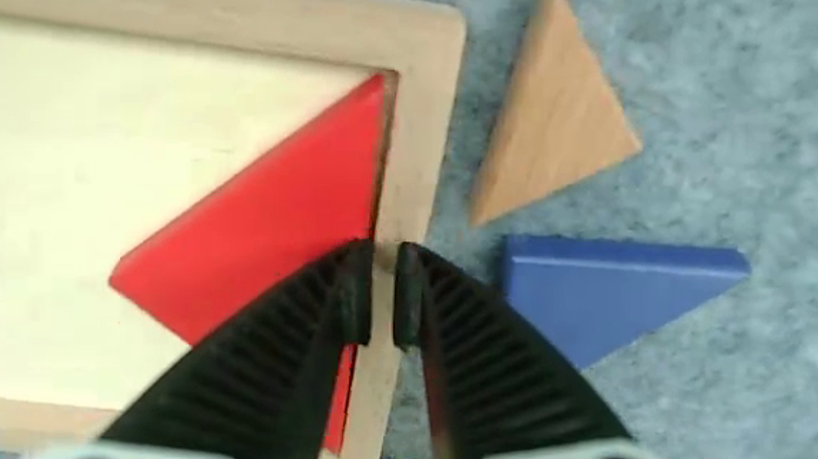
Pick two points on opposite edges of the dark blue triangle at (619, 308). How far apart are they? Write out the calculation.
Actual size ≈ 2.3 cm
Opposite edges: (617, 347), (623, 240)
Apparent size = √((623 - 617)² + (347 - 240)²) = 107 px
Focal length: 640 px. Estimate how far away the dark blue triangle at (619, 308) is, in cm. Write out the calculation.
Depth = focal length · actual size / apparent size = 640 · 2.3 / 107 = 13.8 cm
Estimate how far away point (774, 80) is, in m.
0.114
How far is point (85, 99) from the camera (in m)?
0.111
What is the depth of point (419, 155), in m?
0.111
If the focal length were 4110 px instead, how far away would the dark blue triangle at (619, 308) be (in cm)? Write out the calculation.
Depth = focal length · actual size / apparent size = 4110 · 2.3 / 107 = 88.3 cm
